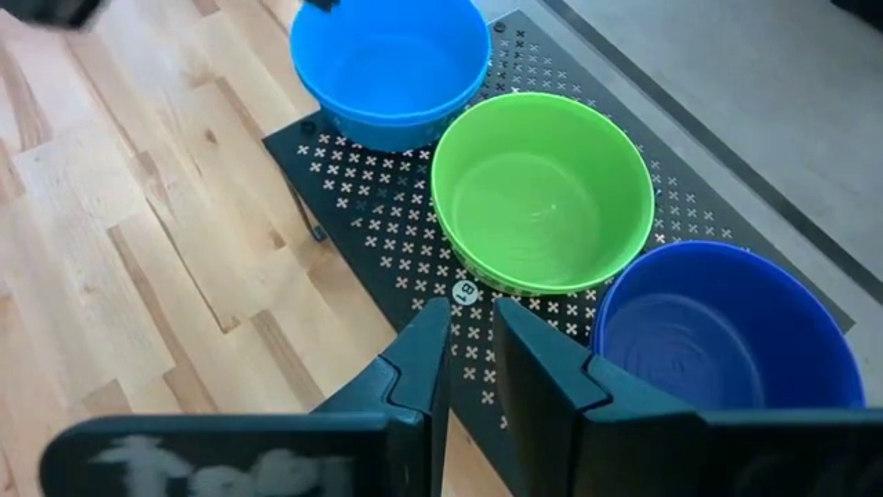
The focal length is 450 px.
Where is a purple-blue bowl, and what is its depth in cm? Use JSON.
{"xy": [725, 332], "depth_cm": 24.7}
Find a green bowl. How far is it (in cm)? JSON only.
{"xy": [542, 189], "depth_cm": 28.7}
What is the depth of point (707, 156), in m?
1.583
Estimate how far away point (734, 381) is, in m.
0.240
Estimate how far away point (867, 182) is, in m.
1.587
